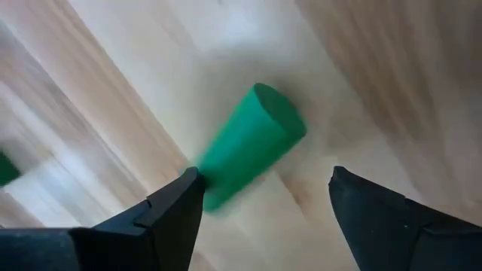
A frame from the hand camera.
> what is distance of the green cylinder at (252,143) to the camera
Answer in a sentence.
The camera sees the green cylinder at (252,143) at a depth of 8.9 centimeters.
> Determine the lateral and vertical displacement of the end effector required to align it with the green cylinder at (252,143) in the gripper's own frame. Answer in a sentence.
Before approaching the green cylinder at (252,143), the arm must first move 0.7 centimeters left and 2.3 centimeters up.
